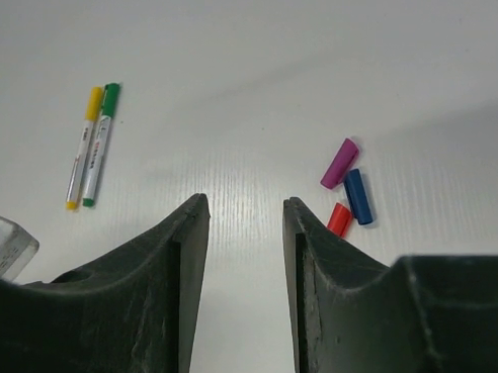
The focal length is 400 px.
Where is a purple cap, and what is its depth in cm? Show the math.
Position in the image: (339, 163)
Edges: (327, 189), (354, 142)
Span in the image = sqrt((354 - 327)^2 + (189 - 142)^2) = 54 px
Actual span ≈ 4.2 cm
Depth = focal length * actual span / span in the image = 400 * 4.2 / 54 = 31.1 cm
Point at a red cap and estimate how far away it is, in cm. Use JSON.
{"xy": [338, 217], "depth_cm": 29.7}
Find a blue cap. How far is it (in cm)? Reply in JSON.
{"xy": [357, 196], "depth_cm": 29.7}
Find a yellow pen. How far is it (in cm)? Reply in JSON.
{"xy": [84, 148], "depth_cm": 43.0}
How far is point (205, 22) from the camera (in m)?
0.432
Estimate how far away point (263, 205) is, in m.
0.333
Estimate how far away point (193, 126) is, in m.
0.390
